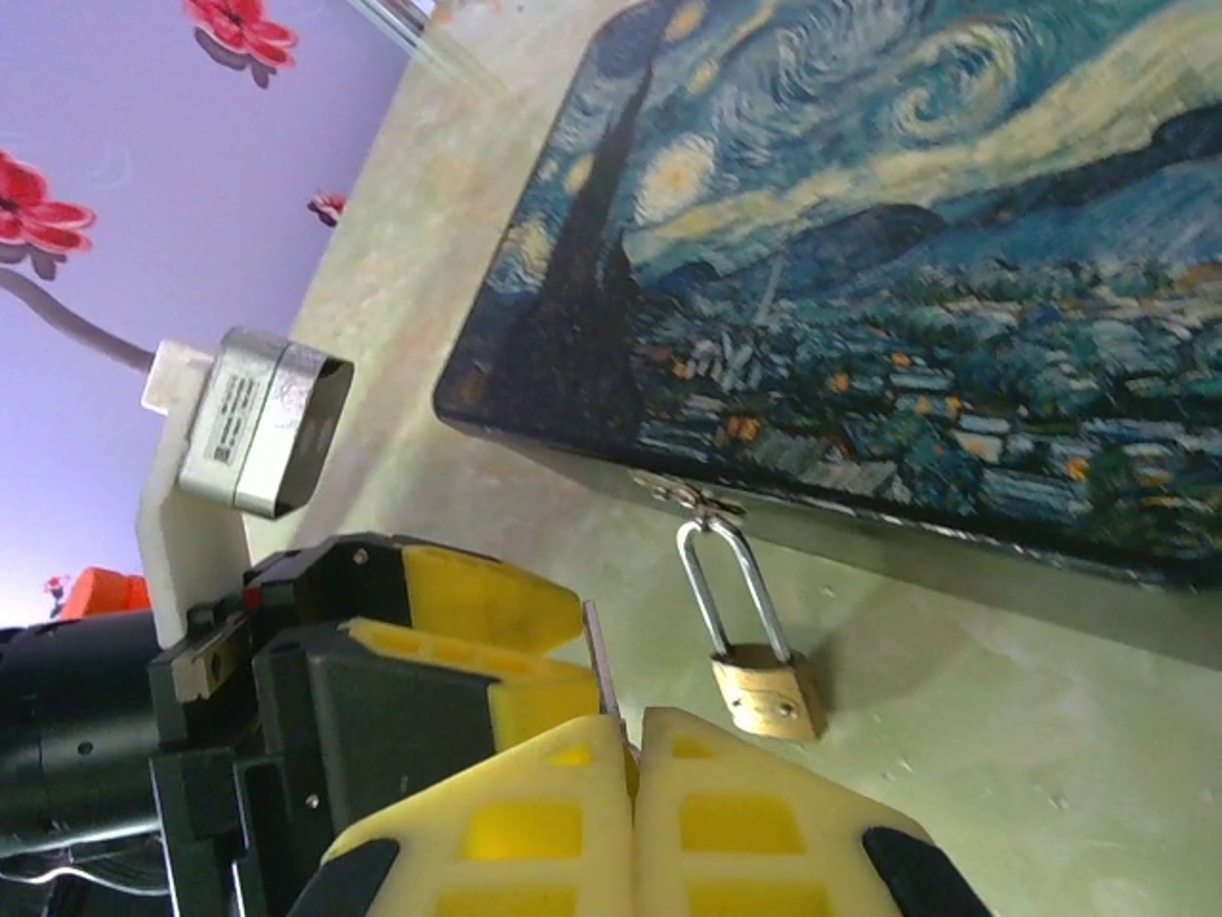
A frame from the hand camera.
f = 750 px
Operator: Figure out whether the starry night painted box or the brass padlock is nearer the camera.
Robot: the starry night painted box
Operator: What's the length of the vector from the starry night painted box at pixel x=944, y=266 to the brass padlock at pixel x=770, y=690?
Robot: about 0.126 meters
